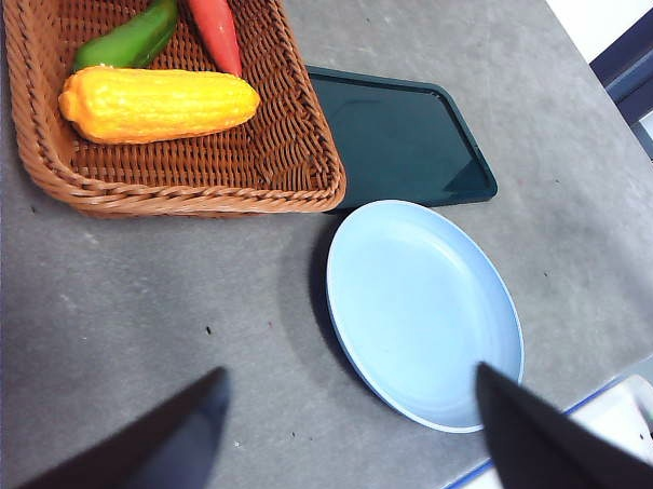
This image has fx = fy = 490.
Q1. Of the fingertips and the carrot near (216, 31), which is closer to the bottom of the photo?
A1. The fingertips.

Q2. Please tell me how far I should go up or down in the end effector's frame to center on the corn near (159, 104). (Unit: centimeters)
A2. Up by 5.4cm.

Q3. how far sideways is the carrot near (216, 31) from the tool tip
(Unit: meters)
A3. Left by 0.110m.

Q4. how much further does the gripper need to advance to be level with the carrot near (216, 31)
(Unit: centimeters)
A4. Roughly 32.6cm.

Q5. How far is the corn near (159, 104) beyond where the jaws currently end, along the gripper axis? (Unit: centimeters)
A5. Roughly 21.7cm.

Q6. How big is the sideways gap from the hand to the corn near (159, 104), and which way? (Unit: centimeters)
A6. Left by 12.2cm.

